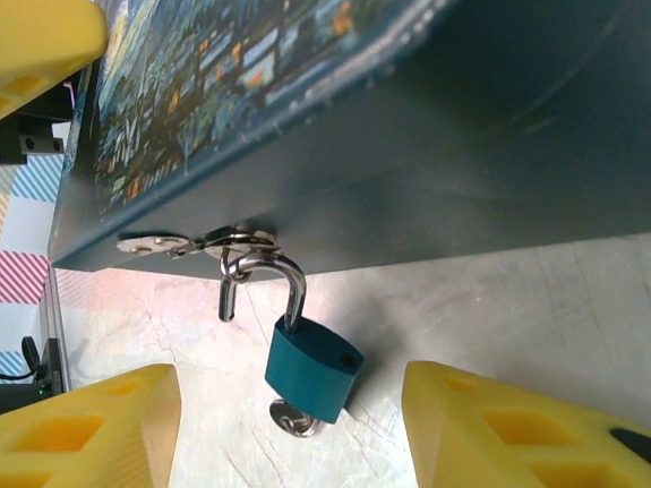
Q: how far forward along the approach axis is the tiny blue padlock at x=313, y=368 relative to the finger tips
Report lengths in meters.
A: About 0.015 m
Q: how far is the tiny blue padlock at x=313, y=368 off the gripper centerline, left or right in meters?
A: Right: 0.006 m
